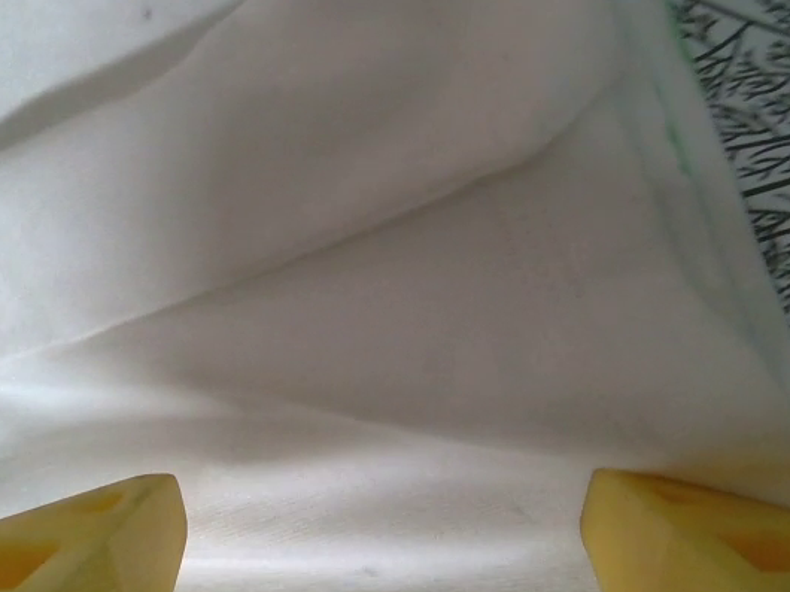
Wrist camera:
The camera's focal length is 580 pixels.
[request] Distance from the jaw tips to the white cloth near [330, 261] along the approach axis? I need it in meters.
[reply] ~0.026 meters
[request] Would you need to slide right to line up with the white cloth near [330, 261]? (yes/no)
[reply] no
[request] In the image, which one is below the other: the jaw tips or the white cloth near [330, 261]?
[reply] the jaw tips
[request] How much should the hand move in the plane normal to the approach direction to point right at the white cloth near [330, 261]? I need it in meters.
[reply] left: 0.010 meters, then up: 0.030 meters
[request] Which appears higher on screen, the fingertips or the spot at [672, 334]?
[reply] the spot at [672, 334]
